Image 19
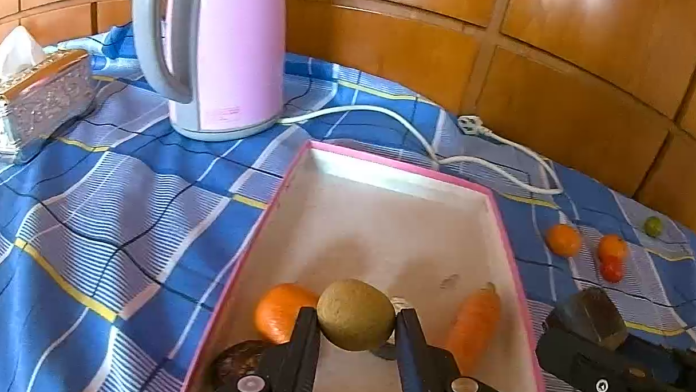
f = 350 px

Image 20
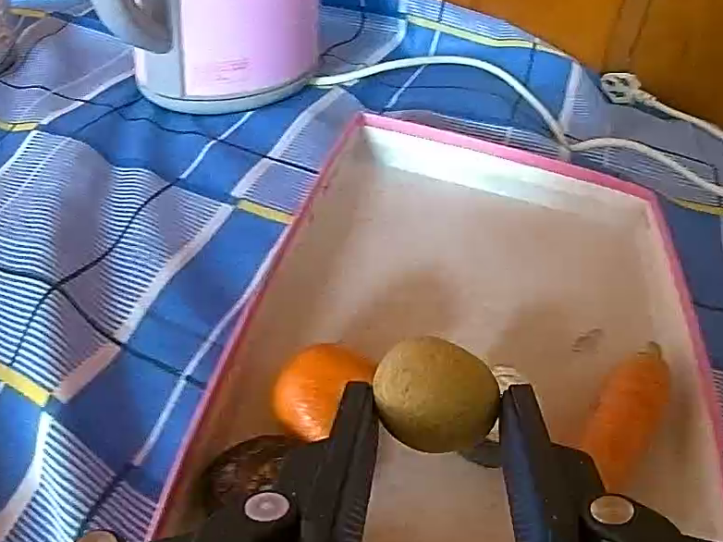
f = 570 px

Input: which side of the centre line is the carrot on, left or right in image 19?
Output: right
